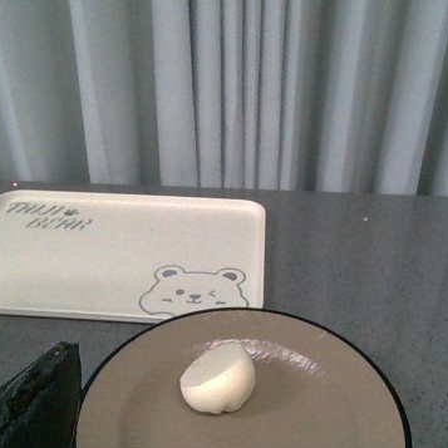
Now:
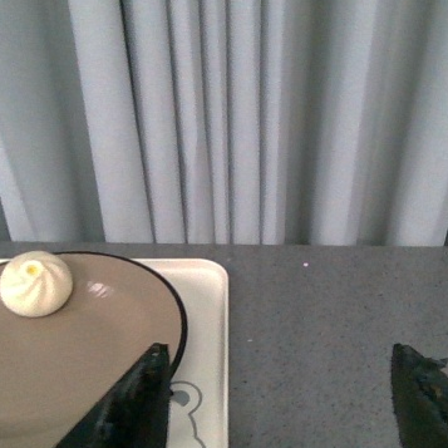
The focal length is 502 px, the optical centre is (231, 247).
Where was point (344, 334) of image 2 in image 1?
[337, 242]
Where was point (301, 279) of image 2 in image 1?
[308, 211]
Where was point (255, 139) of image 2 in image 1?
[277, 108]
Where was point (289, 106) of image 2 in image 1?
[302, 84]
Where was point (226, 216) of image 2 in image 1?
[253, 166]
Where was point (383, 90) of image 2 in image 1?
[370, 75]
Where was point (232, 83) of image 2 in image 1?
[263, 67]
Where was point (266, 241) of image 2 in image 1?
[282, 188]
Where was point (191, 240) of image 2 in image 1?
[226, 185]
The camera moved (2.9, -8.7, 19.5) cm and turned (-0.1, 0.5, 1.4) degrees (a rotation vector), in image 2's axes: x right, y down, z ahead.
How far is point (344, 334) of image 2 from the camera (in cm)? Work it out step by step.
Match in image 1: (337, 242)
Lens distortion: small
With the camera's turn undone = (337, 242) rotated by (0.1, -0.5, -1.4) degrees = (332, 239)
Disparity in y = 239 − 334 = -95 px
Pixels from centre = 239 − 247 = -8 px
Depth = (focal length × move down − pixels from centre × move ahead) / disparity = (502 × (-8.7) − (-8) × 19.5) / (-95) = (-4367.4 − (-156)) / (-95) = -4211.4 / (-95) = 44.3 cm
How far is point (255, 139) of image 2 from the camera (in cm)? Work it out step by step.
Match in image 1: (277, 108)
Lens distortion: small
With the camera's turn undone = (277, 108) rotated by (0.1, -0.5, -1.4) degrees = (269, 106)
Disparity in y = 106 − 139 = -33 px
Pixels from centre = 106 − 247 = -141 px
Depth = (focal length × move down − pixels from centre × move ahead) / disparity = (502 × (-8.7) − (-141) × 19.5) / (-33) = (-4367.4 − (-2749.5)) / (-33) = -1617.9 / (-33) = 49.0 cm
